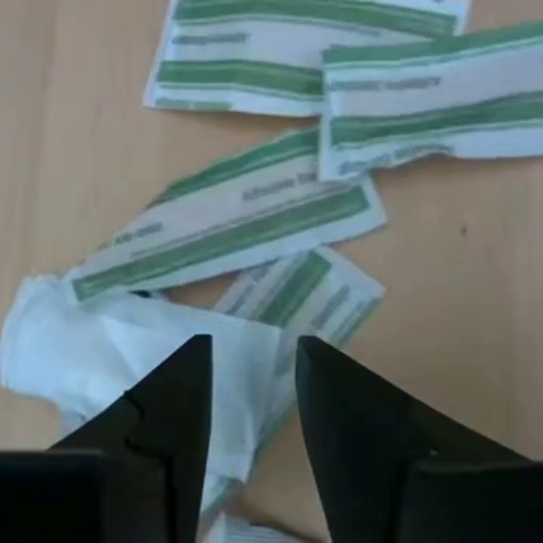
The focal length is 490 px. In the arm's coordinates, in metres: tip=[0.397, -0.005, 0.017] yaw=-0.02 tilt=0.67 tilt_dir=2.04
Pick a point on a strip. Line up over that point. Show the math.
Strip: at (312, 294)
Spot straight below the gripper: (272, 365)
Gap right in the picture: about 0.010 m
Gap up in the picture: about 0.017 m
Picture right, in the arm's axes = (cos(yaw), sin(yaw)) = (cos(-0.02), sin(-0.02)) = (1.000, -0.020)
Picture up, in the arm's axes = (-sin(yaw), cos(yaw)) = (0.020, 1.000)
Move = gap right * picture right + gap up * picture up = 0.010 * (1.000, -0.020) + 0.017 * (0.020, 1.000) = (0.010, 0.017) m
New position = tip + move = (0.397, -0.005) + (0.010, 0.017) = (0.407, 0.012) m
Distance to move = sqrt(0.010^2 + 0.017^2) = 0.01972 m
Lined up to begin with (within 0.02 m)? 0.01972 < 0.02, so yes
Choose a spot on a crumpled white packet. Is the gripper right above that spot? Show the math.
Crumpled white packet: at (88, 347)
Spot straight below the gripper: (272, 365)
Gap right in the picture: about -0.055 m
Gap up in the picture: about 0.006 m
Picture right, in the arm's axes = (cos(yaw), sin(yaw)) = (cos(-0.02), sin(-0.02)) = (1.000, -0.020)
Picture up, in the arm's axes = (-sin(yaw), cos(yaw)) = (0.020, 1.000)
Move = gap right * picture right + gap up * picture up = -0.055 * (1.000, -0.020) + 0.006 * (0.020, 1.000) = (-0.055, 0.007) m
New position = tip + move = (0.397, -0.005) + (-0.055, 0.007) = (0.342, 0.002) m
Distance to move = sqrt((-0.055)^2 + 0.007^2) = 0.055 m
Lined up (within 0.02 m)? 0.055 >= 0.02, so no
